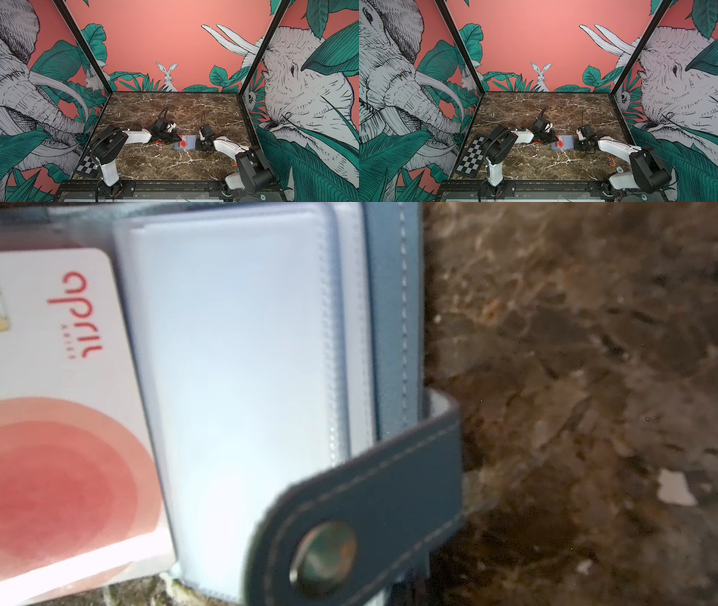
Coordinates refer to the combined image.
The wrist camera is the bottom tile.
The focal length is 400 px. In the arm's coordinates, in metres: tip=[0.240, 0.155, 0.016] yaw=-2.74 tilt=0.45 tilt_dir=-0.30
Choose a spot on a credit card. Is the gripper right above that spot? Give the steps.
Credit card: at (34, 439)
Going straight down, the gripper lands at: (413, 585)
Error right in the image ≈ -0.088 m
Error up in the image ≈ 0.035 m
Image right, in the arm's axes = (cos(yaw), sin(yaw)) = (cos(-2.74), sin(-2.74)) = (-0.920, -0.391)
Image up, in the arm's axes = (-sin(yaw), cos(yaw)) = (0.391, -0.920)
Move = error right × image right + error up × image up = -0.088 × (-0.920, -0.391) + 0.035 × (0.391, -0.920) = (0.095, 0.002) m
New position = tip + move = (0.240, 0.155) + (0.095, 0.002) = (0.335, 0.157) m
Distance to move = √(0.095² + 0.002²) = 0.095 m
Lined up (within 0.02 m)? 0.095 ≥ 0.02, so no
